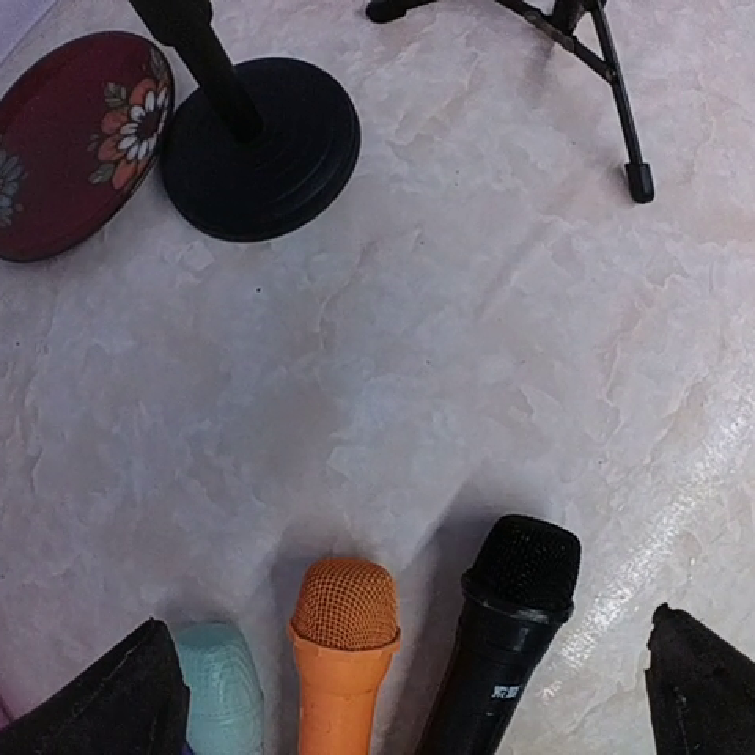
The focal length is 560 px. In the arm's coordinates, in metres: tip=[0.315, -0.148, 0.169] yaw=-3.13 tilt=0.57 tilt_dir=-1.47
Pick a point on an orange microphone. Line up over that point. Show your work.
Orange microphone: at (345, 625)
Where the gripper would land: (431, 525)
Error right in the image ≈ -0.034 m
Error up in the image ≈ -0.036 m
Image right, in the arm's axes = (cos(yaw), sin(yaw)) = (cos(-3.13), sin(-3.13)) = (-1.000, -0.012)
Image up, in the arm's axes = (-sin(yaw), cos(yaw)) = (0.012, -1.000)
Move = error right × image right + error up × image up = -0.034 × (-1.000, -0.012) + (-0.036) × (0.012, -1.000) = (0.034, 0.036) m
Target = tip + move = (0.315, -0.148) + (0.034, 0.036) = (0.349, -0.112) m
Distance to move = √(0.034² + 0.036²) = 0.050 m
Already lined up (within 0.02 m)? 0.050 ≥ 0.02, so no
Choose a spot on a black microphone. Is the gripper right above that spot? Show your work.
Black microphone: at (519, 582)
Where the gripper would land: (431, 525)
Error right in the image ≈ 0.036 m
Error up in the image ≈ -0.018 m
Image right, in the arm's axes = (cos(yaw), sin(yaw)) = (cos(-3.13), sin(-3.13)) = (-1.000, -0.012)
Image up, in the arm's axes = (-sin(yaw), cos(yaw)) = (0.012, -1.000)
Move = error right × image right + error up × image up = 0.036 × (-1.000, -0.012) + (-0.018) × (0.012, -1.000) = (-0.036, 0.018) m
Target = tip + move = (0.315, -0.148) + (-0.036, 0.018) = (0.279, -0.130) m
Distance to move = √((-0.036)² + 0.018²) = 0.040 m
Lined up (within 0.02 m)? 0.040 ≥ 0.02, so no
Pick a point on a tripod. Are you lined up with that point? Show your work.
Tripod: at (557, 24)
Where the gripper would land: (431, 525)
Error right in the image ≈ 0.077 m
Error up in the image ≈ 0.256 m
Image right, in the arm's axes = (cos(yaw), sin(yaw)) = (cos(-3.13), sin(-3.13)) = (-1.000, -0.012)
Image up, in the arm's axes = (-sin(yaw), cos(yaw)) = (0.012, -1.000)
Move = error right × image right + error up × image up = 0.077 × (-1.000, -0.012) + 0.256 × (0.012, -1.000) = (-0.074, -0.257) m
Target = tip + move = (0.315, -0.148) + (-0.074, -0.257) = (0.241, -0.405) m
Distance to move = √((-0.074)² + (-0.257)²) = 0.267 m
Lined up (within 0.02 m)? 0.267 ≥ 0.02, so no
